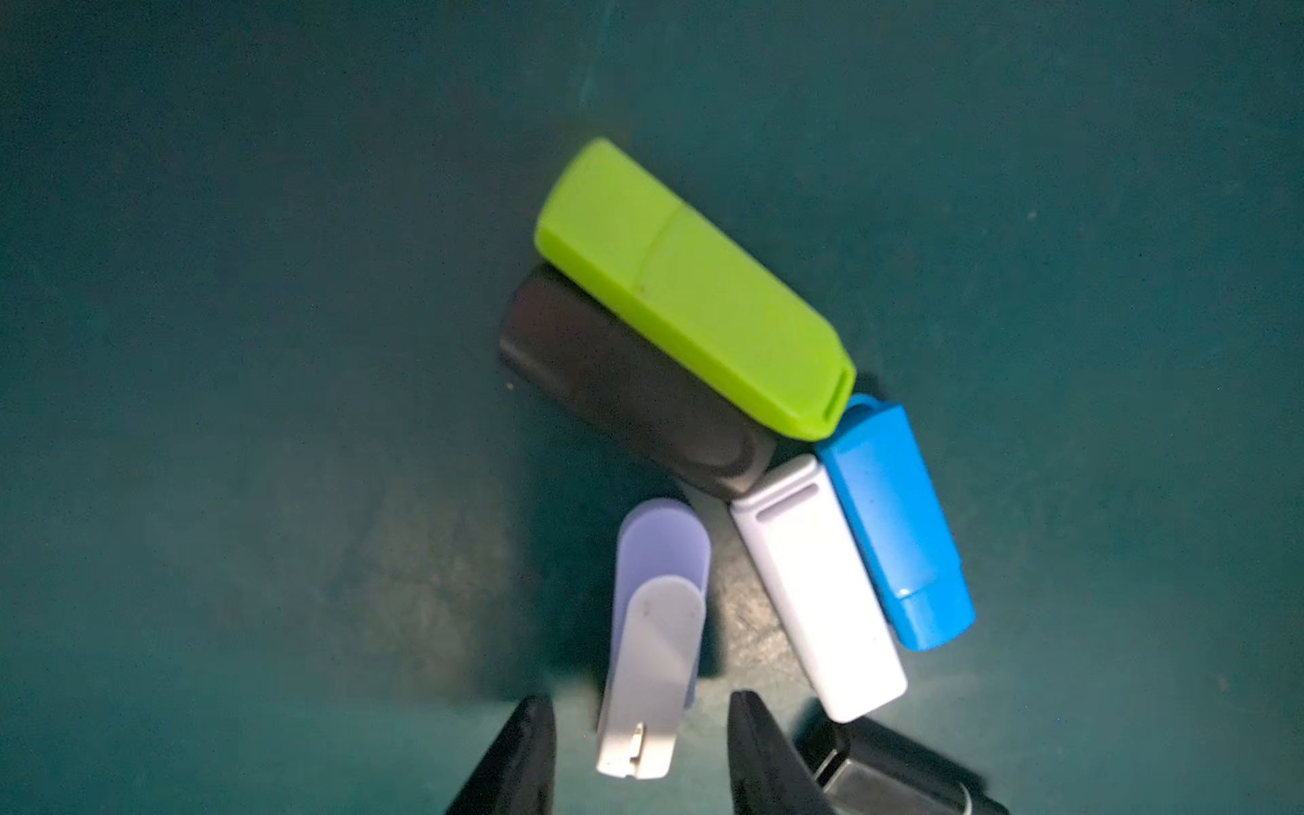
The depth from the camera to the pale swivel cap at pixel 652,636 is 3 inches.
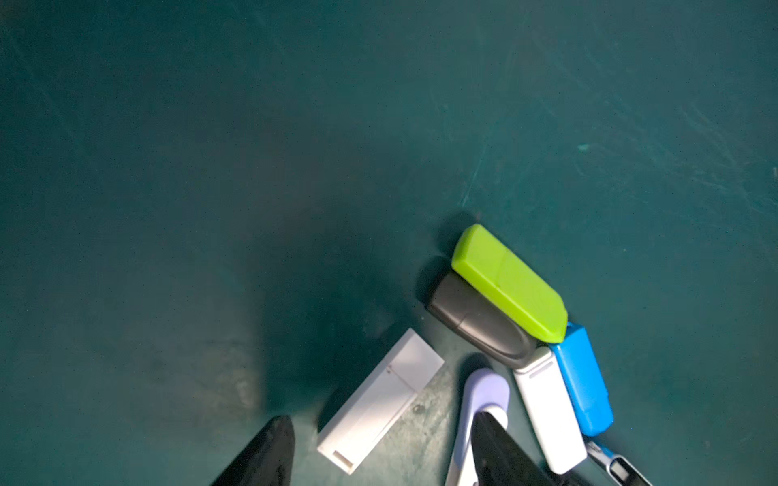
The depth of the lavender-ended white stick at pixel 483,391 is 4 inches.
